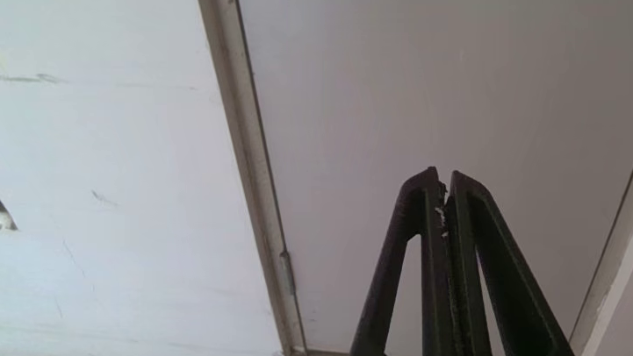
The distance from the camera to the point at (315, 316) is 110 cm.
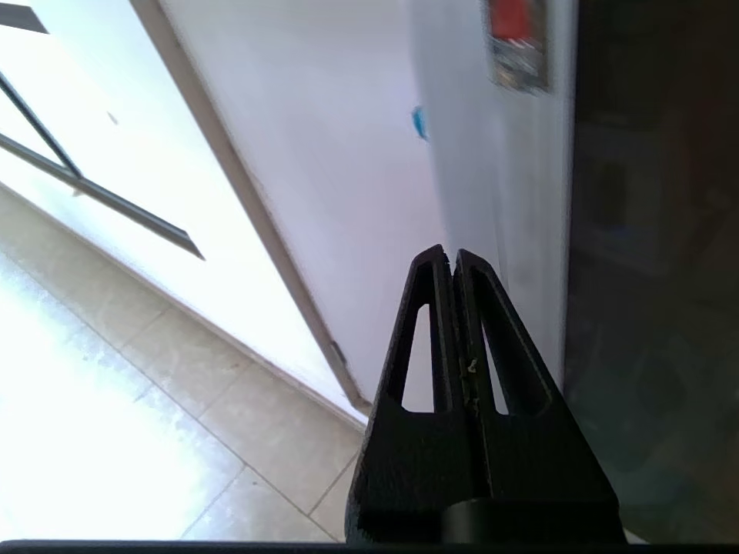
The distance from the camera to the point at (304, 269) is 113 cm.
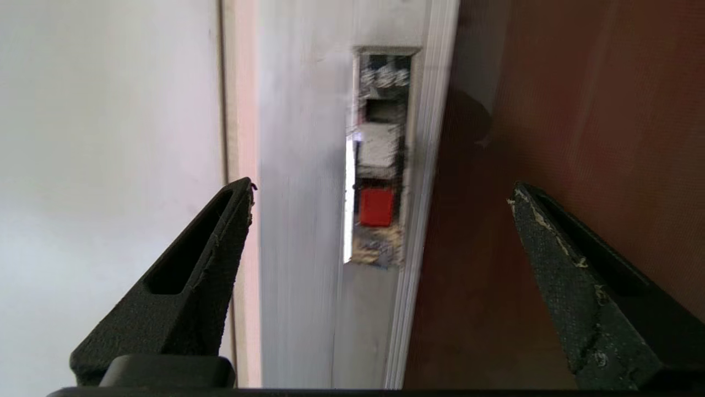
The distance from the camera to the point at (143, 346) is 6 cm.
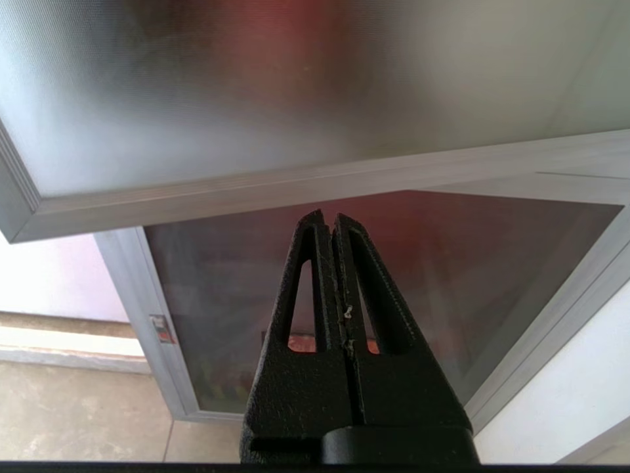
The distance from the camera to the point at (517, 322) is 65 cm.
